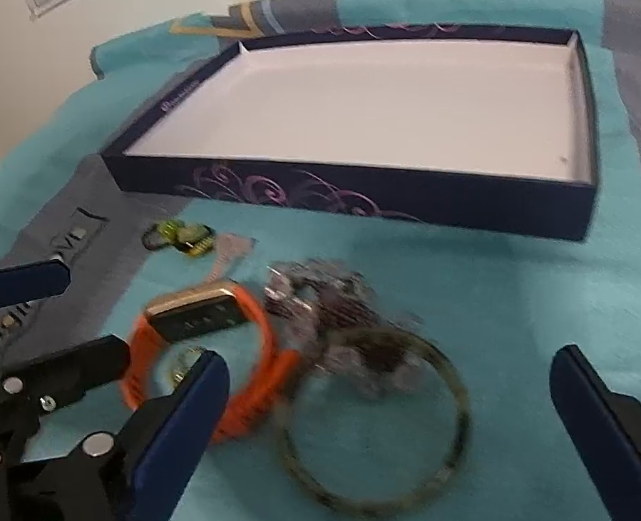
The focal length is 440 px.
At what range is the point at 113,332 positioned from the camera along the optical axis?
0.662 ft

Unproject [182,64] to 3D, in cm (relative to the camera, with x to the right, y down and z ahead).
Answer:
(-17.9, -23.7, 48.6)

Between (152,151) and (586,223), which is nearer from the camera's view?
(586,223)

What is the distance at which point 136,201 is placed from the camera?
278 millimetres

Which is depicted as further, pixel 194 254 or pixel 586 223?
pixel 194 254

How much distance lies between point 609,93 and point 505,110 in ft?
0.261

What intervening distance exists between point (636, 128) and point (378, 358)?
0.207 m

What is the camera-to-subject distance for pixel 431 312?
0.163 meters

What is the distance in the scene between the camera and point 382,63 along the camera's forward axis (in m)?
0.322

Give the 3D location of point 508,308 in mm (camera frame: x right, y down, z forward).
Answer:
(70, 19, 154)

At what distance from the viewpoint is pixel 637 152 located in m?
0.188

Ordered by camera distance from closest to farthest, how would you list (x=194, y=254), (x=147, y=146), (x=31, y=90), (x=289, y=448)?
(x=289, y=448) < (x=194, y=254) < (x=147, y=146) < (x=31, y=90)

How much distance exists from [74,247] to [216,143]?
12.3 cm

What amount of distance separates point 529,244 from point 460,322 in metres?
0.049

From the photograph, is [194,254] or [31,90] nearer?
[194,254]

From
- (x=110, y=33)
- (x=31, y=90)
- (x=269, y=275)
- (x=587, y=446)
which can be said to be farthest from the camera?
(x=31, y=90)

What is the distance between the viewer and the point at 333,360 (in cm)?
14.4

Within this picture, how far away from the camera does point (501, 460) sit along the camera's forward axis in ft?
0.386

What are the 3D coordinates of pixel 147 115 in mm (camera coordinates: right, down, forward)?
(-136, -107, 304)

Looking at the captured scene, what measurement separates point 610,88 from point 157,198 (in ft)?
1.029

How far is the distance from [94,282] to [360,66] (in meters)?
0.255

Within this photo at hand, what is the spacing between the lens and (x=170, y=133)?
1.046 feet

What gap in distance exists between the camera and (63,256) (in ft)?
0.850
